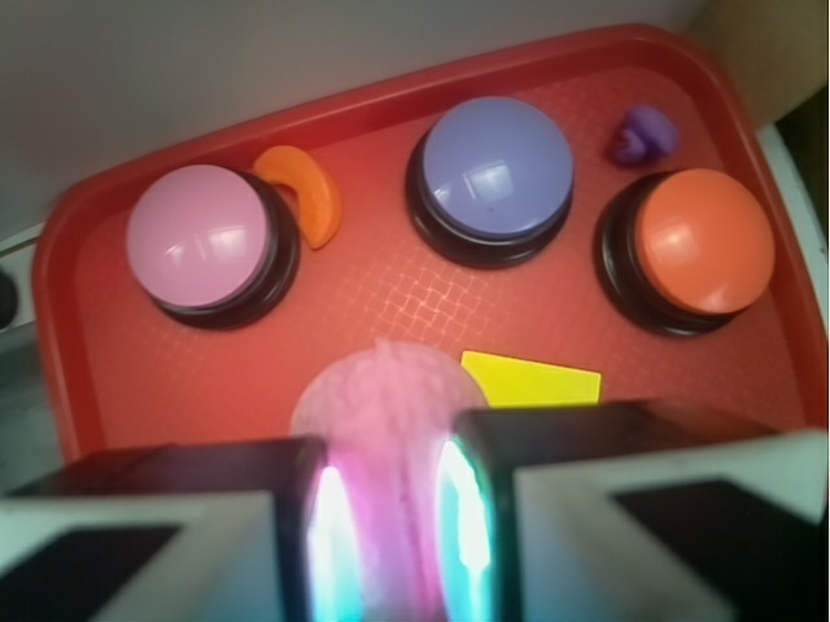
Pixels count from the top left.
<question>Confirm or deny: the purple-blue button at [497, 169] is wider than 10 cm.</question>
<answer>nope</answer>
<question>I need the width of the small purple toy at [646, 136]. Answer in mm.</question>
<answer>Looks like 31 mm.</answer>
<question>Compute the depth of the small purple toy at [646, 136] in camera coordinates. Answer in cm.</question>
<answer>21.5 cm.</answer>
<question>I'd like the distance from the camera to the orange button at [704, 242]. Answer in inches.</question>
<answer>I'd estimate 7.5 in.</answer>
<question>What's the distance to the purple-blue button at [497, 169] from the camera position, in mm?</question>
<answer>197 mm, roughly.</answer>
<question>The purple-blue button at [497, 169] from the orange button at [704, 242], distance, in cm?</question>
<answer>That's roughly 10.3 cm.</answer>
